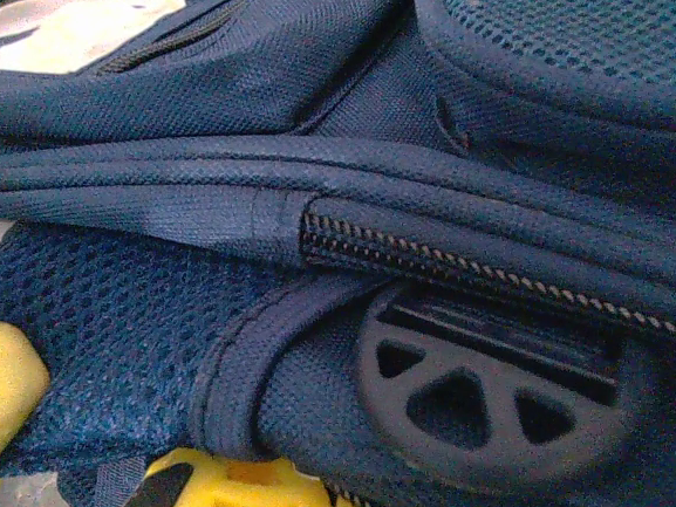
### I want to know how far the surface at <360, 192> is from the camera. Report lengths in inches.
2.8

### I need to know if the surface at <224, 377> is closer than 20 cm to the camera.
yes

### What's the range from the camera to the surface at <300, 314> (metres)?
0.068

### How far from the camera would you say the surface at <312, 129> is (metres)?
0.094

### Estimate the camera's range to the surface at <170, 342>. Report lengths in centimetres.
7.4

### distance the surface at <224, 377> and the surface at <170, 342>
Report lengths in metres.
0.015

